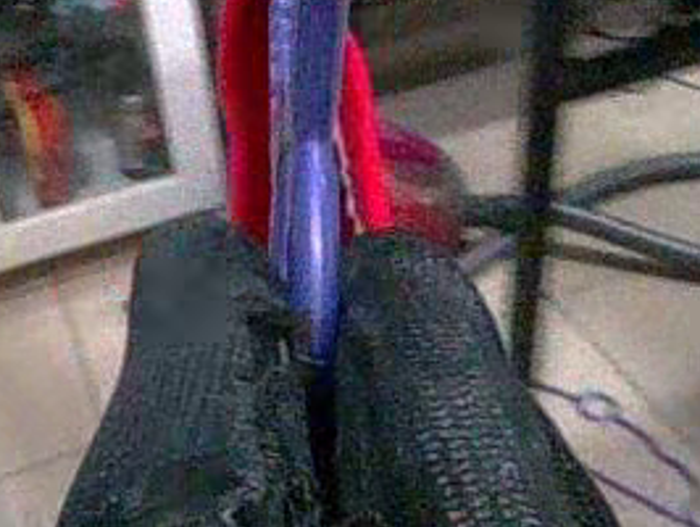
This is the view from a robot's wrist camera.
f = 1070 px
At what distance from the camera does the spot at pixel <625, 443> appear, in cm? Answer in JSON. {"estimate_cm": 109.6}
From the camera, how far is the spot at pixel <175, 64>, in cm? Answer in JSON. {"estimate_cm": 122.7}
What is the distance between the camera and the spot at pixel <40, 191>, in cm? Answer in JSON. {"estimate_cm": 127.9}
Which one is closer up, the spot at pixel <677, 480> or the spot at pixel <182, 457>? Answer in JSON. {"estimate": "spot at pixel <182, 457>"}
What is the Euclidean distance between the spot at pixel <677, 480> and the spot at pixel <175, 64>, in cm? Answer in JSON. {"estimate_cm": 69.5}
